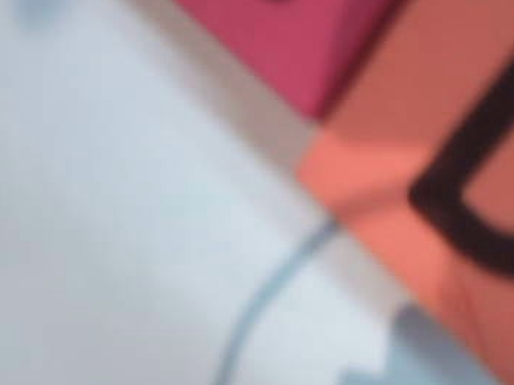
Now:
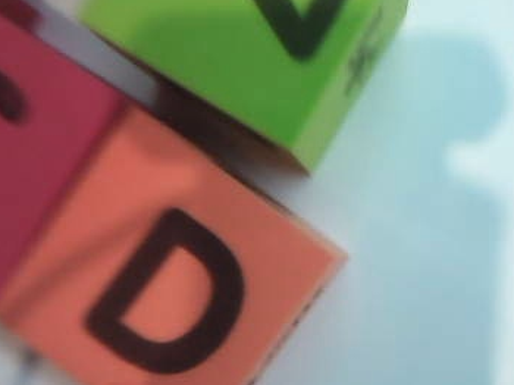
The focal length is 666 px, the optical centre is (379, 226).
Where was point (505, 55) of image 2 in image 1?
out of view
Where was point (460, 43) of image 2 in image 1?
out of view
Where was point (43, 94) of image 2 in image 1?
out of view
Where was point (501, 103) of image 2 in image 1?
out of view
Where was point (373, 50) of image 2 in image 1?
out of view
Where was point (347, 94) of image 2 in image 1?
out of view
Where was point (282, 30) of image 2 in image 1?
out of view
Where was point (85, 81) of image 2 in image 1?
out of view
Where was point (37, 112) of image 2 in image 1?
out of view
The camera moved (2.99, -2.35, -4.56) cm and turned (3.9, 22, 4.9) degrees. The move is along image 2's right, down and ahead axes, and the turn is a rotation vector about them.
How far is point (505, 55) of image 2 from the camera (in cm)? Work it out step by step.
Same point in image 1: out of view, so can't triangulate
Depth ≈ 18.3 cm
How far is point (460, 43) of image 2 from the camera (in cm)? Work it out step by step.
Same point in image 1: out of view, so can't triangulate
Depth ≈ 18.2 cm
